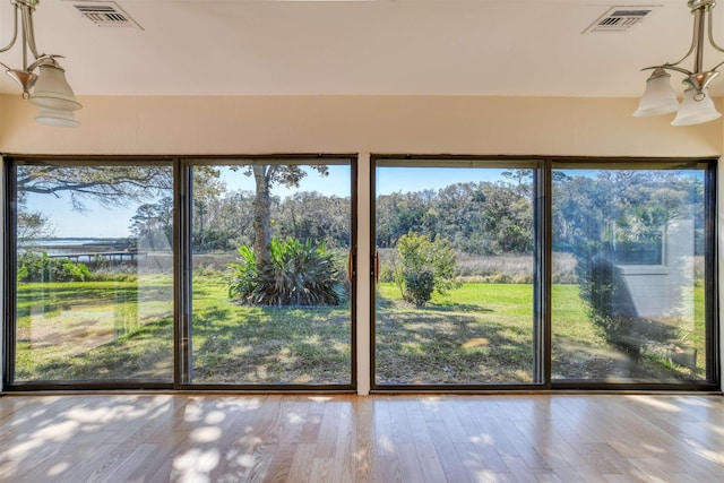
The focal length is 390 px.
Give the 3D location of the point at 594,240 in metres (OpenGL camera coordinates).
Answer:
(2.17, 0.01, -3.60)

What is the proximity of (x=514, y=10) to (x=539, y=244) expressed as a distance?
2.07m

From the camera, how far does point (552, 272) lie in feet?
11.7

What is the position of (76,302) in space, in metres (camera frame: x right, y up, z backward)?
(-2.68, -0.57, -3.62)

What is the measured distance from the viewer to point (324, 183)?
3.58 metres

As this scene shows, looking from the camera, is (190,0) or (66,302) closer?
(190,0)

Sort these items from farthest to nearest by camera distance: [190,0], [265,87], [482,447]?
1. [265,87]
2. [482,447]
3. [190,0]

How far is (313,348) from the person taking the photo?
3.59 meters

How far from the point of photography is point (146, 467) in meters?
2.36

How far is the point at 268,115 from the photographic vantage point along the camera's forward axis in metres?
3.46

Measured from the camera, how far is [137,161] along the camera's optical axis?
3.54 m

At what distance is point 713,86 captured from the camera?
3242mm

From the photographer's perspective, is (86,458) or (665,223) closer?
(86,458)

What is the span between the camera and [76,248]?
3592 millimetres

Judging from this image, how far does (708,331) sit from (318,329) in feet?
11.8

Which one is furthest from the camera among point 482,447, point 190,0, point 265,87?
point 265,87

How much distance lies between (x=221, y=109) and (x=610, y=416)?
4.16 meters

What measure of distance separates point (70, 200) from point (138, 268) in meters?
0.88

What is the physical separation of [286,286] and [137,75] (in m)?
2.13

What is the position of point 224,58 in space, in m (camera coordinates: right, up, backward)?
(-1.00, 1.33, -2.81)

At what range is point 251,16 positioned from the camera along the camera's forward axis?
2.30 m

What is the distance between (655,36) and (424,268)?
7.72 feet
